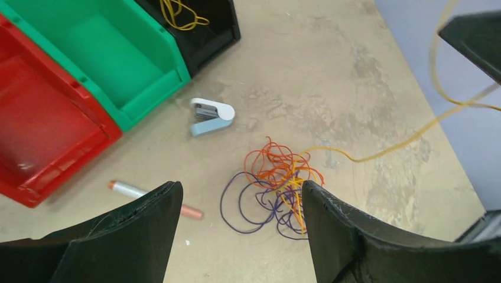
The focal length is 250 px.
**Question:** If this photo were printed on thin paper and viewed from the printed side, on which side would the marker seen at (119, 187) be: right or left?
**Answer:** left

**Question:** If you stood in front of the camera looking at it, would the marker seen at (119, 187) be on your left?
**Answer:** no

